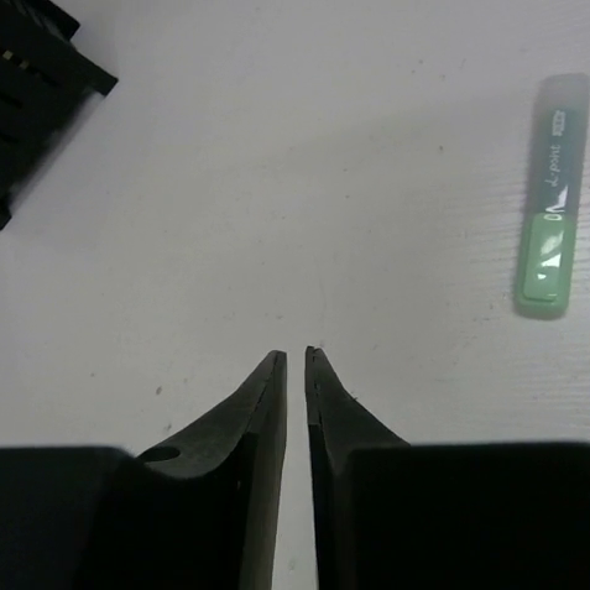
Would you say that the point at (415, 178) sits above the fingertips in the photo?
yes
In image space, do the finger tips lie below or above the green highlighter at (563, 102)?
below
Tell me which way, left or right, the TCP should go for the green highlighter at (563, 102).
right
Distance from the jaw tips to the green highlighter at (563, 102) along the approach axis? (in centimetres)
15.1 cm
